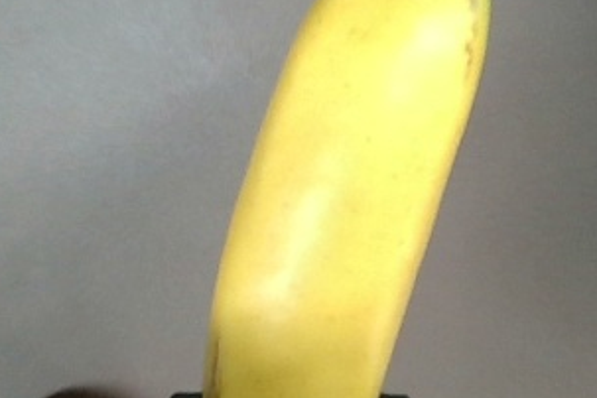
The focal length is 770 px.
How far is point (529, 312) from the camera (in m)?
0.351
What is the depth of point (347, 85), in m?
0.125
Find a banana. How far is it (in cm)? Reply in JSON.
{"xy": [375, 91], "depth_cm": 12.4}
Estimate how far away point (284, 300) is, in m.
0.130
